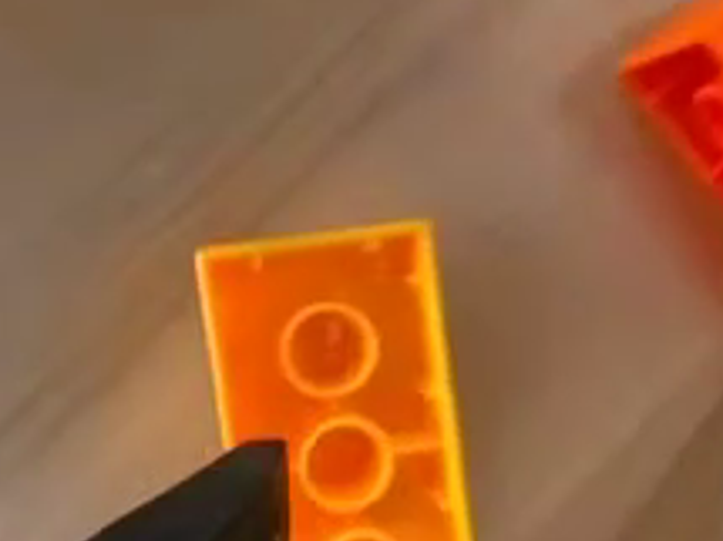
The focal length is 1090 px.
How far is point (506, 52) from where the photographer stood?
0.175 meters

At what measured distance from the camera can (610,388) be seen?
7.02 inches

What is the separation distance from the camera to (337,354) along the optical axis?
0.480 feet

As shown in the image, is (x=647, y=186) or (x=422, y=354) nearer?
(x=422, y=354)

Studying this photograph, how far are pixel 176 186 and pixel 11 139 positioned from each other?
0.025 m

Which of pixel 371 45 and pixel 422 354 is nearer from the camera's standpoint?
pixel 422 354

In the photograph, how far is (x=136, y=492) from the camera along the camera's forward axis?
6.65 inches

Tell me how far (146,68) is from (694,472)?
110 mm

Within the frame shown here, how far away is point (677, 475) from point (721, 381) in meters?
0.018

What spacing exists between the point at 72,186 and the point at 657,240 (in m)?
0.093

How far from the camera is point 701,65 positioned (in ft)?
0.519

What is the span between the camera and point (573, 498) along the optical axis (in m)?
0.178

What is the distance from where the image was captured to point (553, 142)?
17.6cm

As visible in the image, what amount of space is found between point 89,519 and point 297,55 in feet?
0.256

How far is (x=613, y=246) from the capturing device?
178 millimetres

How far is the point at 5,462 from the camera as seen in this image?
0.168 meters

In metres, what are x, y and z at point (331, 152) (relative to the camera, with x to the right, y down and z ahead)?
(-0.004, -0.018, 0.171)

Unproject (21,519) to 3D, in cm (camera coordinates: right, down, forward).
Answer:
(-5.2, 3.8, 16.9)

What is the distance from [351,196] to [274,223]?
13 mm

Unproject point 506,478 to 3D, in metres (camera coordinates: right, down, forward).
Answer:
(0.024, 0.034, 0.176)
